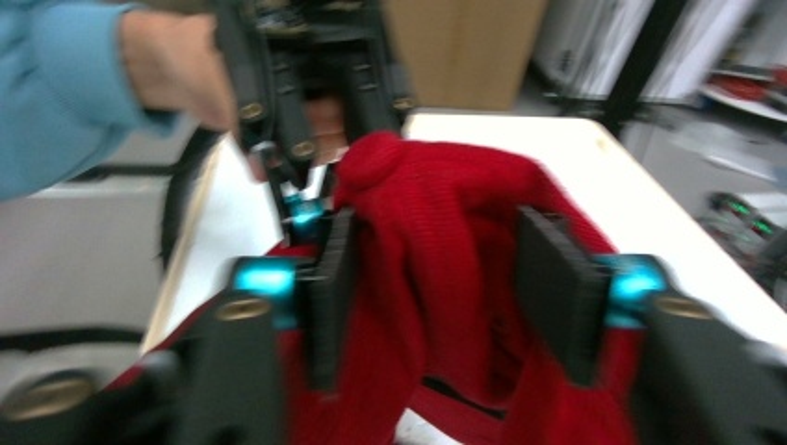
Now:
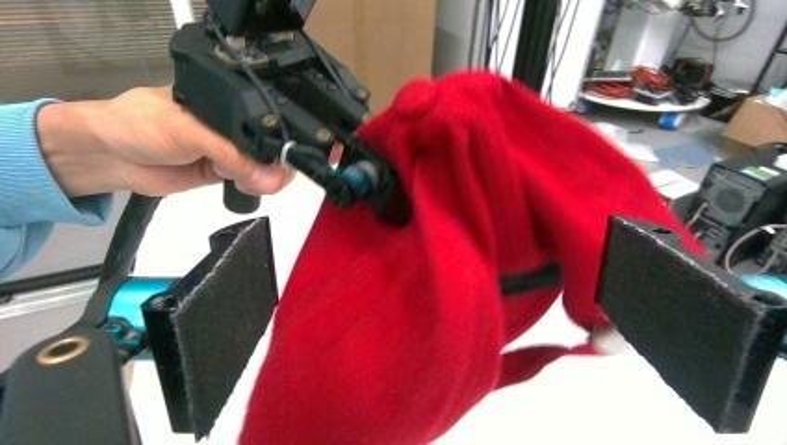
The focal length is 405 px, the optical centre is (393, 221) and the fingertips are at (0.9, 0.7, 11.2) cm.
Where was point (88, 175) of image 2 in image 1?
[154, 88]
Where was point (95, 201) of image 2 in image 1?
[166, 116]
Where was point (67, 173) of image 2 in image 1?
[141, 83]
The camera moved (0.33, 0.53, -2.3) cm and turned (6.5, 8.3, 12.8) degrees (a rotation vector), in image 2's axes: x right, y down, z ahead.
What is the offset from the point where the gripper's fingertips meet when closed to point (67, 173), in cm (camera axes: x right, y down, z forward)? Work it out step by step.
Same point in image 1: (141, 83)
Lens distortion: small
With the camera's turn undone = (141, 83) rotated by (-6.5, -8.3, -12.8) degrees = (37, 190)
Shift in x = 37 - 67 = -30 px
Pixels from centre = 37 - 393 = -356 px
Depth = (focal length × move right - pixels from centre × move ahead) / shift = (405 × 0.33 - (-356) × (-2.3)) / (-30) = (133.65 - 818.8) / (-30) = -685.15 / (-30) = 22.8 cm
Right of the camera ≈ -18.5 cm
Down from the camera ≈ -2.8 cm
Offset = (right, down, depth) - fingertips = (-18.5, -2.8, 22.8) - (0.9, 0.7, 11.2) = (-19.4, -3.5, 11.6) cm
Between the fingers? no
